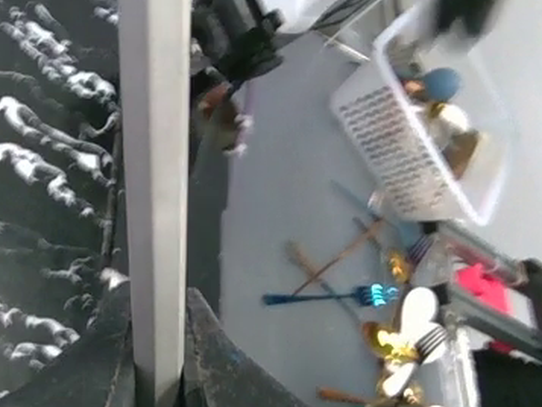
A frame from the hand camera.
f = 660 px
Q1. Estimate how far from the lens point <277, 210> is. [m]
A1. 0.706 m

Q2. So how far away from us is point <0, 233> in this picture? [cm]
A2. 44.1 cm

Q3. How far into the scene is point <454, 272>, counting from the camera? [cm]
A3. 94.5 cm

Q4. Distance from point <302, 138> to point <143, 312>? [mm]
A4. 710 mm

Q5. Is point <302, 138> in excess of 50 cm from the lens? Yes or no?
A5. yes

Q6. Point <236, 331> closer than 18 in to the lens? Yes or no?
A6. no

